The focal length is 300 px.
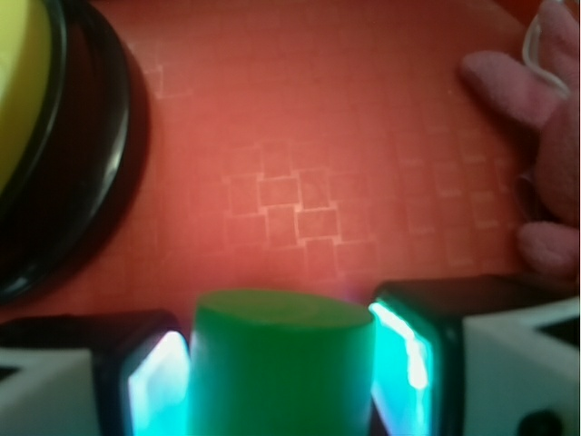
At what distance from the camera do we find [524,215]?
0.07 meters

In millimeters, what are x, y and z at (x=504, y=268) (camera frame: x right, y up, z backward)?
(56, -11, -70)

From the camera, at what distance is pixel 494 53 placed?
0.221 ft

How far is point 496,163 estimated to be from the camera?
0.240 ft

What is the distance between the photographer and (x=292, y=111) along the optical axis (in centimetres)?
7.6

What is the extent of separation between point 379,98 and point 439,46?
25mm

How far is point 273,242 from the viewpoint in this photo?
71mm

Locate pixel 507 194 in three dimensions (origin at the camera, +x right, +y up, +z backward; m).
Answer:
(0.058, 0.007, -0.072)

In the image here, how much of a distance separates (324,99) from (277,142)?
1.7 cm

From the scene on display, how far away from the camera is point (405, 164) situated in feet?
0.24

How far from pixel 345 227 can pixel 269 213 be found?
0.02 meters

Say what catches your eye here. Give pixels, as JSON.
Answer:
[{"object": "green cylinder", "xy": [281, 368]}]

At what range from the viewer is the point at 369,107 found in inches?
2.97

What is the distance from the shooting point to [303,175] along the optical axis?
0.07 meters

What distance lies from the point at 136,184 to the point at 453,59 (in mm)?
91
